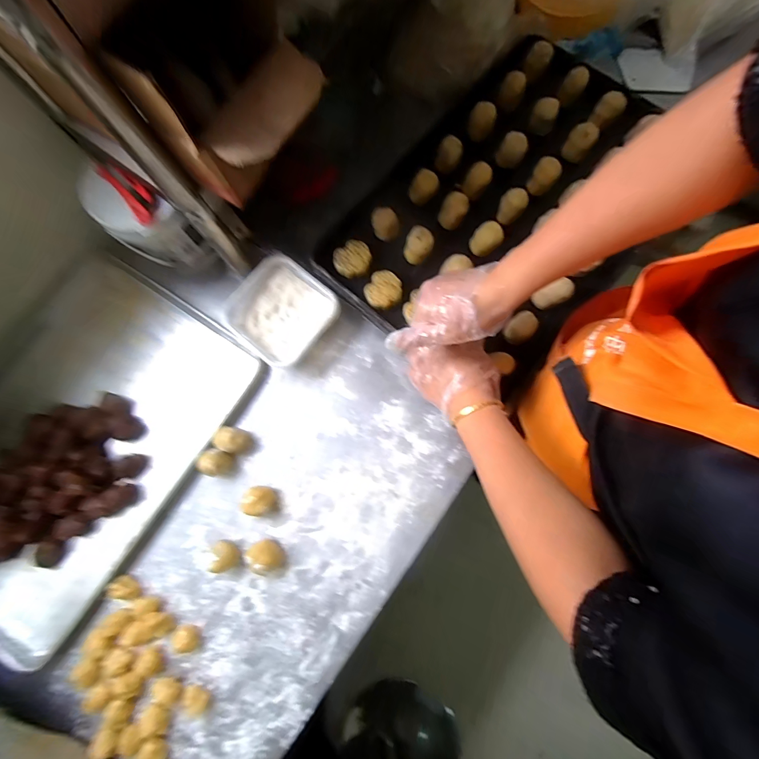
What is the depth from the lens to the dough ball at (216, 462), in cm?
62.4
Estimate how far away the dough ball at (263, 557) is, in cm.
59.4
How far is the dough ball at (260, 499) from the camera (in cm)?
61.5
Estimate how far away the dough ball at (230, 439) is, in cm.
63.6
